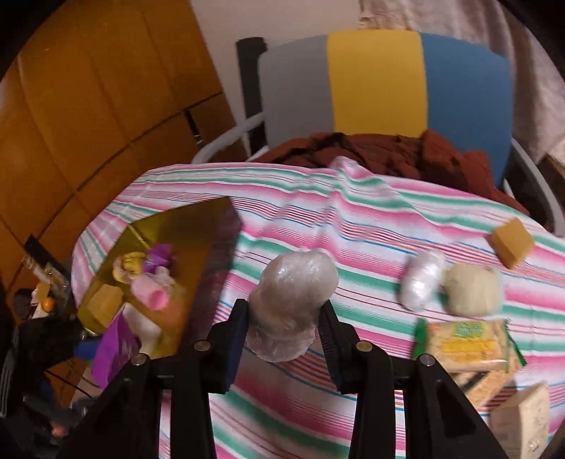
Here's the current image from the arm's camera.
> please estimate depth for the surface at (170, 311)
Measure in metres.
0.263 metres
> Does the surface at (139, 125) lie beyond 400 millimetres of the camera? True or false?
True
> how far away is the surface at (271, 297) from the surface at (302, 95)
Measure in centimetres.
93.9 centimetres
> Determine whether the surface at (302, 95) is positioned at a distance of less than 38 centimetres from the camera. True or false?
False
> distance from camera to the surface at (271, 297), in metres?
0.109 metres
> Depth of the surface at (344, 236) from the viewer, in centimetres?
27.5 centimetres
